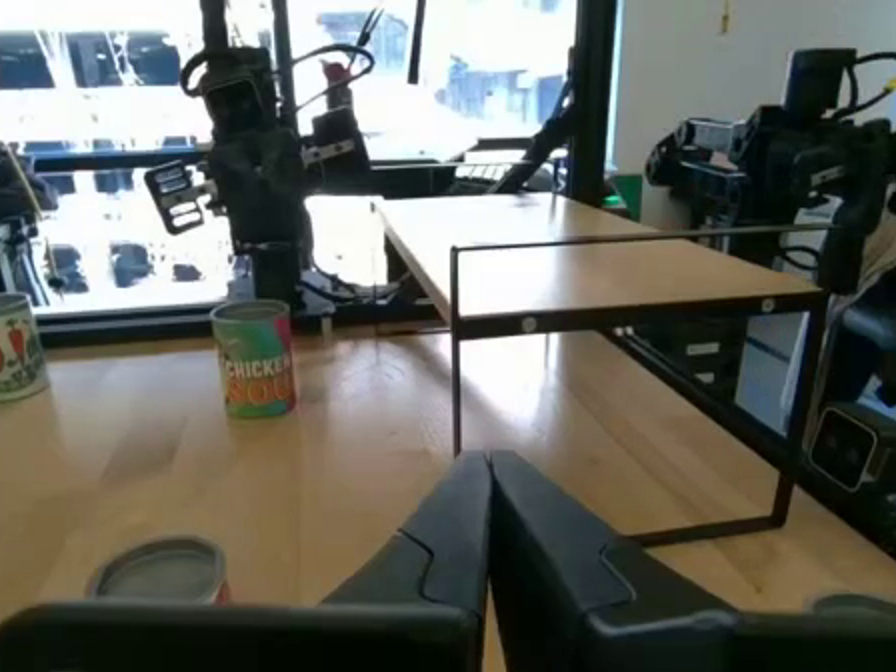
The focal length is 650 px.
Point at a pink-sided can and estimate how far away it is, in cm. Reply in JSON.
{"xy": [255, 359], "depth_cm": 52.6}
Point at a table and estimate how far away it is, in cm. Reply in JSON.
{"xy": [79, 471], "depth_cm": 46.7}
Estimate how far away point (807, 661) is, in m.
0.035
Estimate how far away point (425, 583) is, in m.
0.062
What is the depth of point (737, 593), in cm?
33.4
